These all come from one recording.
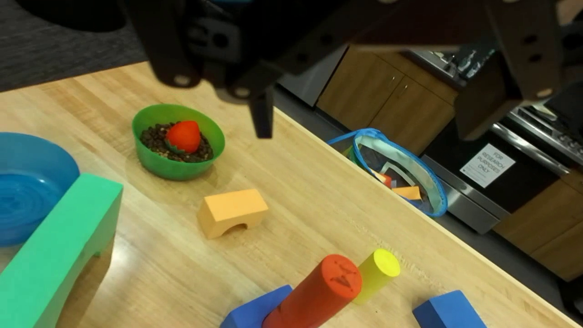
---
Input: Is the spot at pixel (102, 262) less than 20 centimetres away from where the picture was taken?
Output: No.
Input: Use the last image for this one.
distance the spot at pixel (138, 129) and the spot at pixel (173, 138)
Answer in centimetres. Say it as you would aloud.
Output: Five centimetres.
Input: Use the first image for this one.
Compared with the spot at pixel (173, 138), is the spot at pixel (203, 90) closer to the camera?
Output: No.
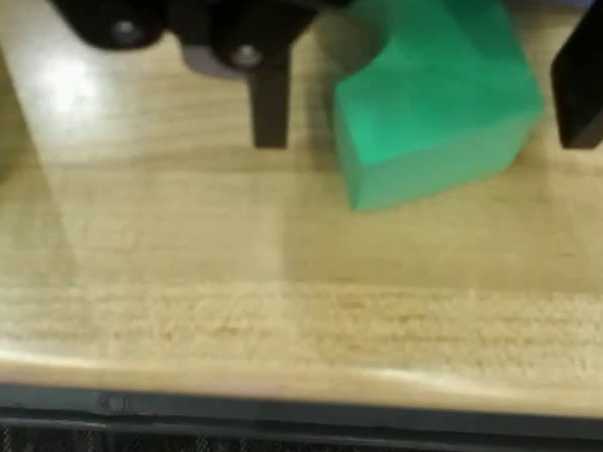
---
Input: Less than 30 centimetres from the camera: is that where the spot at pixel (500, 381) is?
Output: Yes.
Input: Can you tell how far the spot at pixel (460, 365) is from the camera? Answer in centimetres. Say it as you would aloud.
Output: Twenty centimetres.
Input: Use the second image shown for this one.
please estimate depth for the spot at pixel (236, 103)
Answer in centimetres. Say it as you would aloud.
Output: Twenty-one centimetres.
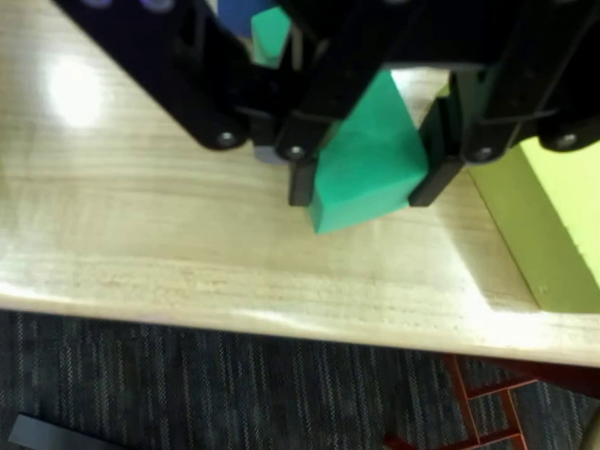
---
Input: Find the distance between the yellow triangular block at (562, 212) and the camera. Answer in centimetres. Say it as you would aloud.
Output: Twenty-one centimetres.
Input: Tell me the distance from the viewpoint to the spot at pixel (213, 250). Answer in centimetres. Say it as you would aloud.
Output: Twenty-three centimetres.
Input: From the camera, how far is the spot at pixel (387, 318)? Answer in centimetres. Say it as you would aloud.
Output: Twenty-three centimetres.
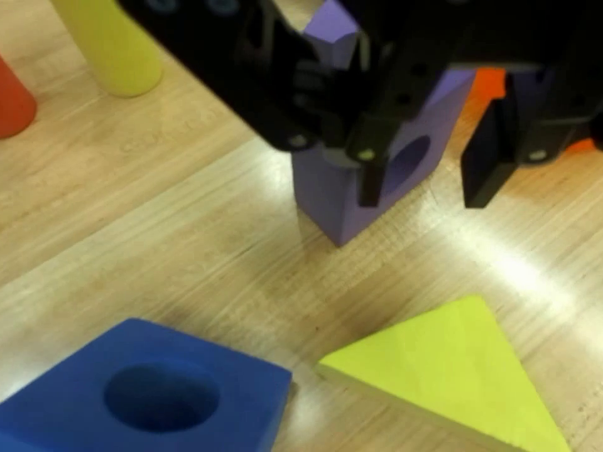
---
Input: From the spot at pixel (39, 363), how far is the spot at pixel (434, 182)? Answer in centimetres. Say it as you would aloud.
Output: Twenty-seven centimetres.
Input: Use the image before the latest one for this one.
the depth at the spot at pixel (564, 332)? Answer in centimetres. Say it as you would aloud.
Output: Twenty-four centimetres.
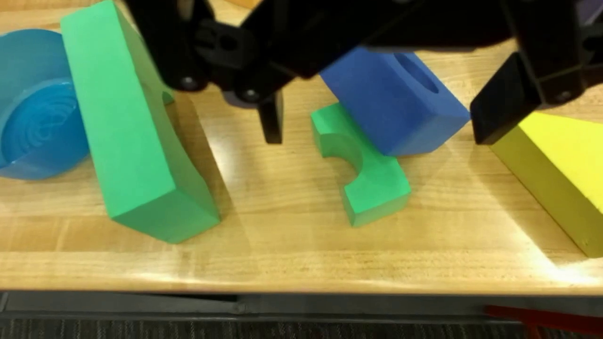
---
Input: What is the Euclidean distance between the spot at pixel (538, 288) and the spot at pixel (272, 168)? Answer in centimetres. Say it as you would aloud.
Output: Twenty-two centimetres.
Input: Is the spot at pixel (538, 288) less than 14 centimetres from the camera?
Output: No.
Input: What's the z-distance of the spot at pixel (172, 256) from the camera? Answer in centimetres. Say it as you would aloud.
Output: Twenty-seven centimetres.
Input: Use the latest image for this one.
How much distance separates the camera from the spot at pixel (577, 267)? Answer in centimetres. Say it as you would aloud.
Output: Twenty-five centimetres.
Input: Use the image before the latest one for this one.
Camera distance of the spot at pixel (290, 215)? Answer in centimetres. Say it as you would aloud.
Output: Thirty-two centimetres.
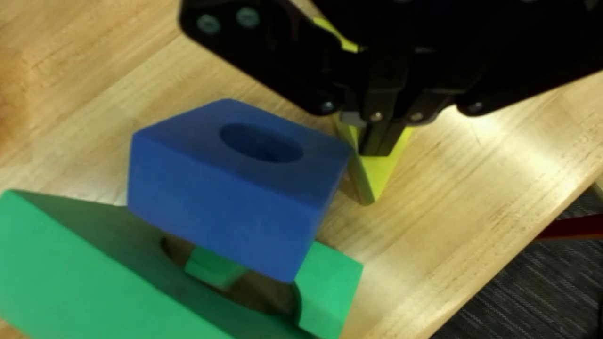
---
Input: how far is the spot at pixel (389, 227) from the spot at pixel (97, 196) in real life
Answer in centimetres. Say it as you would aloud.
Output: Twenty-two centimetres.
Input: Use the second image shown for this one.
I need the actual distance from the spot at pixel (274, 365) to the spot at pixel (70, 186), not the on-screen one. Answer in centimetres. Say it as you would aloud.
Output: Seven centimetres.
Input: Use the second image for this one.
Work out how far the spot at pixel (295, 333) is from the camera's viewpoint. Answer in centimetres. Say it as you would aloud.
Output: Twenty centimetres.
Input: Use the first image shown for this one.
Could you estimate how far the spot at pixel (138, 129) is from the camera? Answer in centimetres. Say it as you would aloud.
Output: Fifty-four centimetres.
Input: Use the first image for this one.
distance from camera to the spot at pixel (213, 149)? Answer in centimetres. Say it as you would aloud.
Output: Sixty centimetres.
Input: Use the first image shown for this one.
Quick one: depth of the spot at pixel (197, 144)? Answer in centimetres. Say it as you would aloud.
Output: Fifty-seven centimetres.
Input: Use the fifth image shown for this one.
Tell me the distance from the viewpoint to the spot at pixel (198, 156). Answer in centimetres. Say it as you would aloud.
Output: Thirty centimetres.
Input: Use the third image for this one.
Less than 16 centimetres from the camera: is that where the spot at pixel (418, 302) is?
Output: No.
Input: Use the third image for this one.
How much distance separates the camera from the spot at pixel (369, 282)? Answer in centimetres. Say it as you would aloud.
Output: Twenty-three centimetres.
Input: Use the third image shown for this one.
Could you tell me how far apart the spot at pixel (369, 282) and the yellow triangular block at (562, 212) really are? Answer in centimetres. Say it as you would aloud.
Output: Nine centimetres.
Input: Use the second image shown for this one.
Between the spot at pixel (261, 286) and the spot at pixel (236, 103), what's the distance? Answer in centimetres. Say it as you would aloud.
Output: Five centimetres.
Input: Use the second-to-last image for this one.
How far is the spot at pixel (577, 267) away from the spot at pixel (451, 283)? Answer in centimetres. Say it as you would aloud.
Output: Nine centimetres.
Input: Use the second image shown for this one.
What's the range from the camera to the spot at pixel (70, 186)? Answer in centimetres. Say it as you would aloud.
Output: Twenty-one centimetres.
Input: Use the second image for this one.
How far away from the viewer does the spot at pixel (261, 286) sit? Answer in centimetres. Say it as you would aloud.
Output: Twenty centimetres.
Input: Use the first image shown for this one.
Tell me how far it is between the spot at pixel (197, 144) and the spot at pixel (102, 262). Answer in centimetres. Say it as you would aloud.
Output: Twenty-three centimetres.
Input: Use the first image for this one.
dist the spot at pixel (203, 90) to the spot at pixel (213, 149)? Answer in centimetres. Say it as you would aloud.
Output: Twenty-two centimetres.
